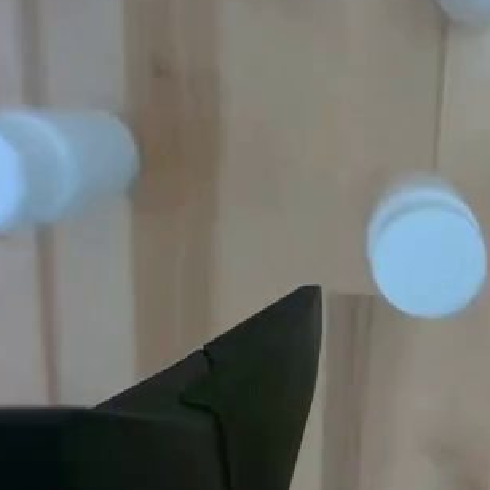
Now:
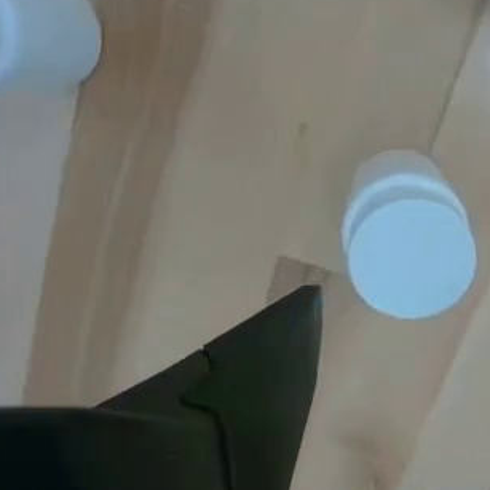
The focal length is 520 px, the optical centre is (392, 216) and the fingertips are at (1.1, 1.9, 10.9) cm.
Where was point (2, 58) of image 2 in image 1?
[67, 184]
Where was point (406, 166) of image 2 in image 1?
[409, 184]
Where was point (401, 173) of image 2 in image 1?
[405, 191]
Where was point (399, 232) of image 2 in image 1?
[410, 241]
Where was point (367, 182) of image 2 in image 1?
[380, 207]
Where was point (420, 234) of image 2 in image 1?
[429, 239]
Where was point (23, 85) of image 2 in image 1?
[86, 200]
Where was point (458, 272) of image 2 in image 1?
[468, 265]
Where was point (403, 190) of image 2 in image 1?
[407, 205]
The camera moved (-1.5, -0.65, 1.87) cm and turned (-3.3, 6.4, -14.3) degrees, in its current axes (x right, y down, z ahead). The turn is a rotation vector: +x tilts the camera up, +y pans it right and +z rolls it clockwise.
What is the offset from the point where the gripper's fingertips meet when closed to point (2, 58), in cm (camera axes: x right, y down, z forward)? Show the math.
Match in image 1: (67, 184)
Lens distortion: small
Without the rotation = (67, 184) rotated by (3.3, -6.4, 14.3) degrees = (1, 56)
Shift in y = 56 - 58 = -2 px, too small to triangulate
Depth by eye ≈ 14.2 cm
Right of the camera ≈ -10.8 cm
Down from the camera ≈ -4.4 cm
From the fingertips = (right, down, depth) - fingertips = (-10.8, -4.4, 14.2) - (1.1, 1.9, 10.9) = (-11.9, -6.3, 3.3) cm
Would the fingertips close on that exact spot? no
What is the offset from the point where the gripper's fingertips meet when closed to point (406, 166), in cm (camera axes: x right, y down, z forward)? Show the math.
Match in image 1: (409, 184)
Lens distortion: small
Without the rotation = (409, 184) rotated by (3.3, -6.4, 14.3) degrees = (363, 152)
Shift in x = 363 - 406 = -43 px
Pixels from centre = 363 - 392 = -29 px
Depth = (focal length * move right - pixels from centre * move ahead) / shift = (520 * (-1.5) - (-29) * 1.87) / (-43) = (-780 - (-54.23)) / (-43) = -725.77 / (-43) = 16.9 cm
Right of the camera = (x - centre x) * depth / focal length = (406 - 392) * 16.9 / 520 = 0.5 cm
Down from the camera = (y - centre y) * depth / focal length = (166 - 216) * 16.9 / 520 = -1.6 cm
From the fingertips = (right, down, depth) - fingertips = (0.5, -1.6, 16.9) - (1.1, 1.9, 10.9) = (-0.6, -3.5, 6.0) cm
Would the fingertips close on that exact spot? no
